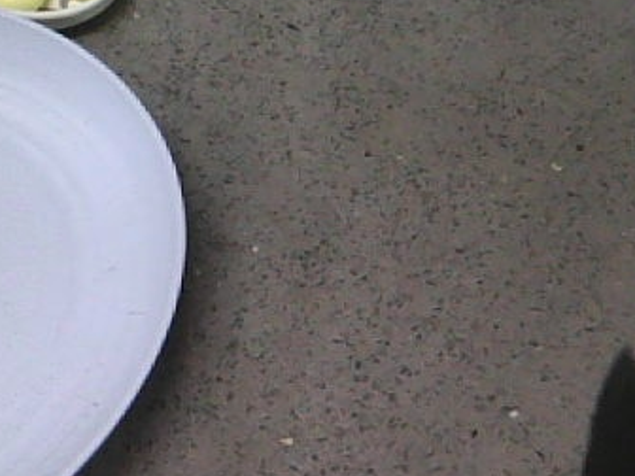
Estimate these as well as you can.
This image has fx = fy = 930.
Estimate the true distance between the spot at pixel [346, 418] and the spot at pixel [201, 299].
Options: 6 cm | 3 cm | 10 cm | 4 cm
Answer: 6 cm
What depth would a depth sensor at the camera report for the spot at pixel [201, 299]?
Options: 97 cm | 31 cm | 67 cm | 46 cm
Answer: 31 cm
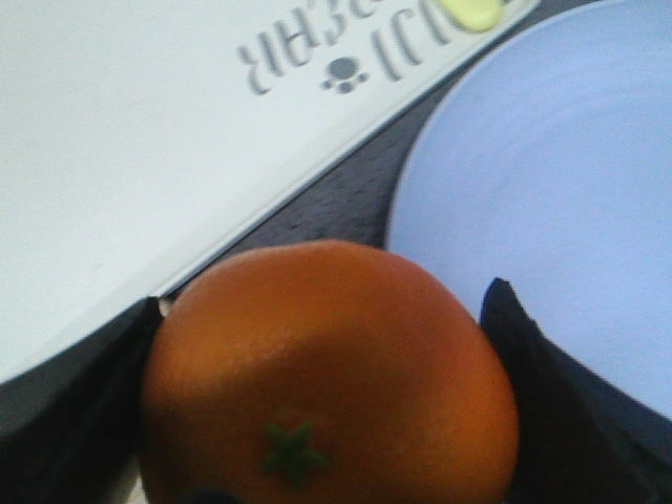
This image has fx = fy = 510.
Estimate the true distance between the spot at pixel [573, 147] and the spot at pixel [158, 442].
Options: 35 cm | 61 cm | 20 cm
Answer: 20 cm
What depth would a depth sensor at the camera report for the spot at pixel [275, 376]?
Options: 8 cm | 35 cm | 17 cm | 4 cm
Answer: 8 cm
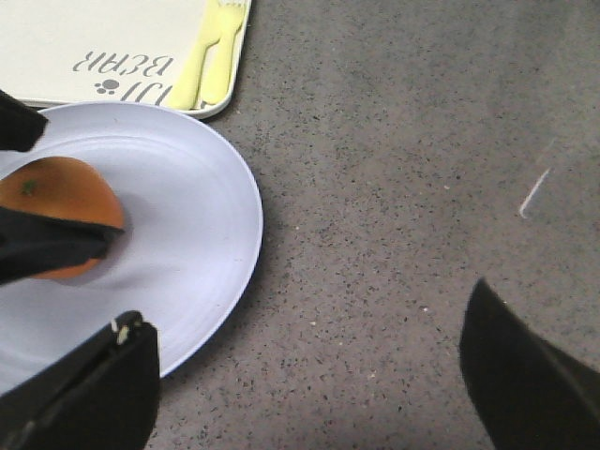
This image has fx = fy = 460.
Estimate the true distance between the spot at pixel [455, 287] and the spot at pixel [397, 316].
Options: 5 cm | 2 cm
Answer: 5 cm
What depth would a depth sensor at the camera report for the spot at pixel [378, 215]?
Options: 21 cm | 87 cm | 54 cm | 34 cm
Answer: 34 cm
